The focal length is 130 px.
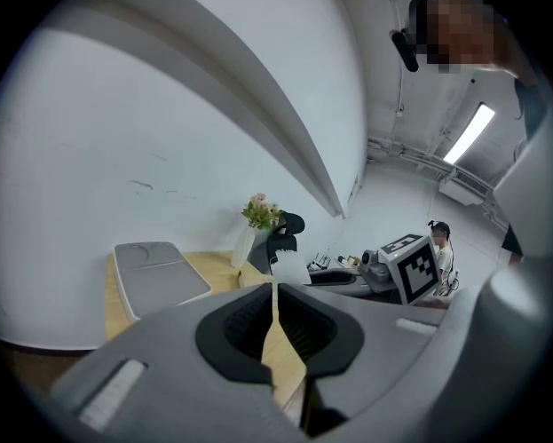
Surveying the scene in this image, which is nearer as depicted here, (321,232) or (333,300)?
(333,300)

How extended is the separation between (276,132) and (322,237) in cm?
220.6

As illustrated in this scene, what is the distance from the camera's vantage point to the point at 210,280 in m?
0.460

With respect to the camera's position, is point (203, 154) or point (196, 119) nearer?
point (196, 119)

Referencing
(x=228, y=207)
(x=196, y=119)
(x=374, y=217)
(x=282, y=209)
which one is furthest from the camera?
(x=374, y=217)

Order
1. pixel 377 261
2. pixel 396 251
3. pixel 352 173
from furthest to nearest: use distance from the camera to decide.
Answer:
pixel 352 173 → pixel 377 261 → pixel 396 251

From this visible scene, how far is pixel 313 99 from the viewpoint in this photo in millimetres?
544

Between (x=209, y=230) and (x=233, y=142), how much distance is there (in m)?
0.418

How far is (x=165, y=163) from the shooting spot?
0.351m

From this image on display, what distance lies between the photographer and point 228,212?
2.149 feet

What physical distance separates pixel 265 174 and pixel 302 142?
31.1cm

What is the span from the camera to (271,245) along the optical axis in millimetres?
813

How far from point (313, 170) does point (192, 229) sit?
3.484 feet

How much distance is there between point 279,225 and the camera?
1.009 meters

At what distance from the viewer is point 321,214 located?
6.391 feet

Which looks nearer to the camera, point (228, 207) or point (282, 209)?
point (228, 207)

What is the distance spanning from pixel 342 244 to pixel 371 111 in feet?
9.743

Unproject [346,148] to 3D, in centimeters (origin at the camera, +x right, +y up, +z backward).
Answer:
(76.9, 79.7, -126.2)

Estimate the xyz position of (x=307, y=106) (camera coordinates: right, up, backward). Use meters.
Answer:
(0.155, 0.568, -0.534)

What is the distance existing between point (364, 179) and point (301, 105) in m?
3.508

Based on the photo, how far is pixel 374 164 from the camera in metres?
3.020

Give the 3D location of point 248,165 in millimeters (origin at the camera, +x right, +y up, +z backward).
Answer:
(-141, 279, -630)

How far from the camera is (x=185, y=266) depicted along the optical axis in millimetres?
349
